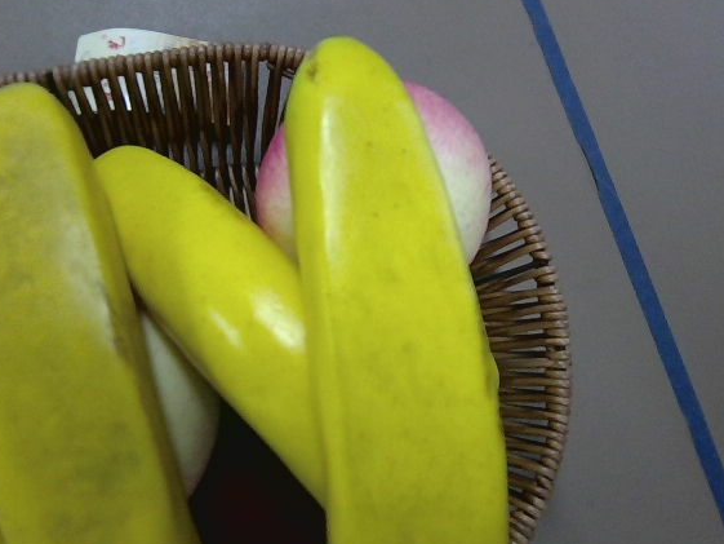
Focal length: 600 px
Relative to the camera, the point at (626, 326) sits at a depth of 27.7 centimetres.
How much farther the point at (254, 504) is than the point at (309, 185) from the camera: 3.3 centimetres.
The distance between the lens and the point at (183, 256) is 16.0 centimetres.
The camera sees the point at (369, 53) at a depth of 15.4 centimetres.
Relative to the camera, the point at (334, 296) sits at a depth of 12.8 centimetres.
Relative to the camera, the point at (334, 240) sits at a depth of 13.1 centimetres.
